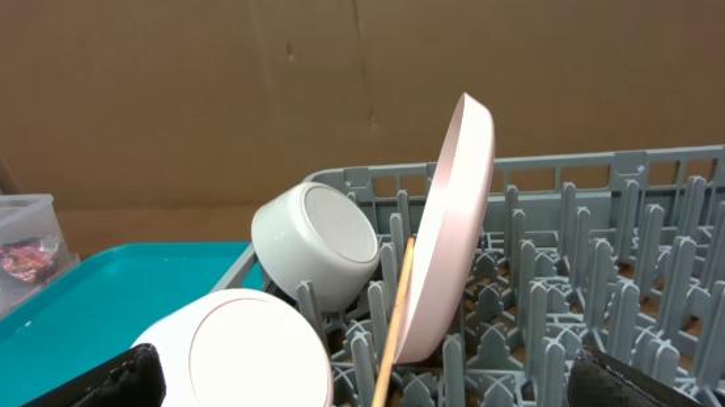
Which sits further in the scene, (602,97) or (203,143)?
(203,143)

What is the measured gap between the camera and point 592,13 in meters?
0.48

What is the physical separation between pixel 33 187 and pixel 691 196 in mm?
1086

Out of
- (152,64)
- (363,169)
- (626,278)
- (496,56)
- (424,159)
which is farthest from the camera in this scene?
(152,64)

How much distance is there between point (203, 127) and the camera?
0.68 m

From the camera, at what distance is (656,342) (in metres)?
0.21

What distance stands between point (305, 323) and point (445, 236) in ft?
0.35

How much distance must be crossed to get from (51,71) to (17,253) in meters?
0.38

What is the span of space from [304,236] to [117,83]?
1.820ft

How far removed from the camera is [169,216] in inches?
28.46

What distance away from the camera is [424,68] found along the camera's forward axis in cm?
55.5

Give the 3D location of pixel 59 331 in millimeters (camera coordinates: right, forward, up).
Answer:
(-320, 443, -136)

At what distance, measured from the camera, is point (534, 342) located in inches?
10.93

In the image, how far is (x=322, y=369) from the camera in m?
0.24

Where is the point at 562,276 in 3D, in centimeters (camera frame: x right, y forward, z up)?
(19.5, 41.1, -7.2)

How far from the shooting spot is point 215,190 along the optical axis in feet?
2.39

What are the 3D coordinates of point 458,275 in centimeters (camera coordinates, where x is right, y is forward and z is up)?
(4.7, 20.6, -3.5)

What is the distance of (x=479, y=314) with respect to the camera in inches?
14.12

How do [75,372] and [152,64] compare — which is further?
[152,64]

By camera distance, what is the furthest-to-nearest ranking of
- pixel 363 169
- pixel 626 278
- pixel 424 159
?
pixel 424 159 → pixel 363 169 → pixel 626 278

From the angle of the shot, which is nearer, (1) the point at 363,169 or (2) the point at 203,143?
(1) the point at 363,169

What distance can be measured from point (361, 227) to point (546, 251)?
0.20 m

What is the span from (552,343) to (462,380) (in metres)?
0.05
